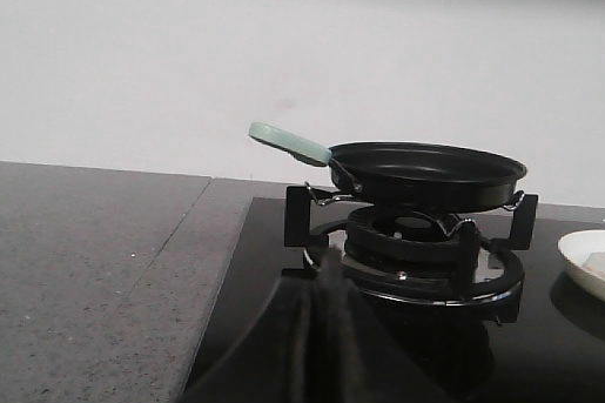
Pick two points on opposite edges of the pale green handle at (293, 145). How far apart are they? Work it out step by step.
Actual span ≈ 5.9 cm
Opposite edges: (249, 128), (329, 160)
Span in pixels = √((329 - 249)² + (160 - 128)²) = 86 px
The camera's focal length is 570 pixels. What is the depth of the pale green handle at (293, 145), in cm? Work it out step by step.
Depth = focal length × actual span / span in pixels = 570 × 5.9 / 86 = 39.1 cm
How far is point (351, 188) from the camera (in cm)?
40.6
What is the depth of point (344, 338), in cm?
9.4
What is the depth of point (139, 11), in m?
0.682
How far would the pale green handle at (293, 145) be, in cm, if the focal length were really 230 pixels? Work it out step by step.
Depth = focal length × actual span / span in pixels = 230 × 5.9 / 86 = 15.8 cm
